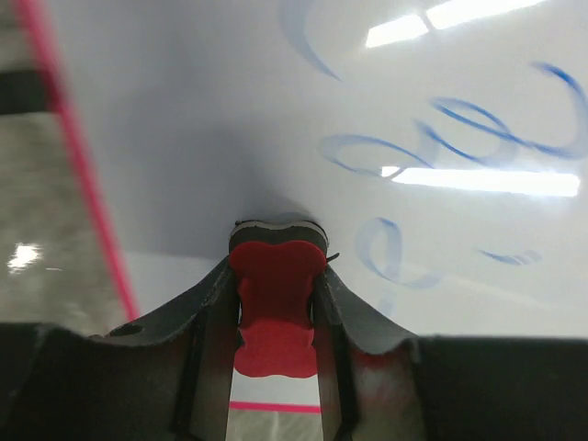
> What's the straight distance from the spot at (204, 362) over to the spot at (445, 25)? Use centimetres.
13.7
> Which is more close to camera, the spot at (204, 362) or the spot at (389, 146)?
spot at (204, 362)
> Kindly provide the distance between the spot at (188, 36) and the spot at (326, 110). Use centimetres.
5.8
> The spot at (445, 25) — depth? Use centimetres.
12.9
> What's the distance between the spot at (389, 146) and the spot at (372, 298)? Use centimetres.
7.7
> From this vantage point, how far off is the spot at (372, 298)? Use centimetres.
18.3
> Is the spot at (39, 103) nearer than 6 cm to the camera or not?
No
